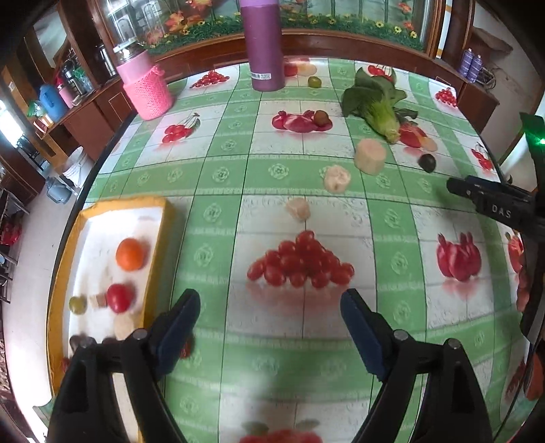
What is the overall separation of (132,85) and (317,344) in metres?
0.468

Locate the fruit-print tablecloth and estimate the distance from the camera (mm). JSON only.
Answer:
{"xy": [218, 177], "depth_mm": 237}

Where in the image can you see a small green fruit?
[77,304]

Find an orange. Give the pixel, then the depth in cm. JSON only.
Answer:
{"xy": [129, 254], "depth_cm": 17.6}

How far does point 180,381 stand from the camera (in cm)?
14.8

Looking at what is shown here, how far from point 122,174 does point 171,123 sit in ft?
0.419

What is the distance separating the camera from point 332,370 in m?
0.145

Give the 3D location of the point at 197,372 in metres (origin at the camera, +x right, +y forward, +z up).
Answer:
(-0.065, 0.152, -0.125)

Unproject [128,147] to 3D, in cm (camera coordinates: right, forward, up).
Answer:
(-26.4, 30.0, 16.3)

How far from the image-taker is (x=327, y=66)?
1.055 feet

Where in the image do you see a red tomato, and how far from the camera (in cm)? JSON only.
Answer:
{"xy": [119, 297], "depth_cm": 16.3}

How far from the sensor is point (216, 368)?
0.503 feet

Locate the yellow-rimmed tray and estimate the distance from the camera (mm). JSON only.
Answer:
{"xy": [158, 259], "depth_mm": 162}

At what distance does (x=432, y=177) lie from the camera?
0.215m

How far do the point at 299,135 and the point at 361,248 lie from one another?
16.9 centimetres

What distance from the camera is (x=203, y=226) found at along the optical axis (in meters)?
0.211

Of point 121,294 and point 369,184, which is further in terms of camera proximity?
point 369,184

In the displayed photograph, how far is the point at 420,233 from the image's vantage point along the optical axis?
18.6 cm

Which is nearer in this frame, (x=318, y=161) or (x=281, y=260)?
(x=281, y=260)

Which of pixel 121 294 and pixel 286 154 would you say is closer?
pixel 121 294

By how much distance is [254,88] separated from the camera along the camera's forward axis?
0.321 m

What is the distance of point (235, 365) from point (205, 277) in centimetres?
8.5
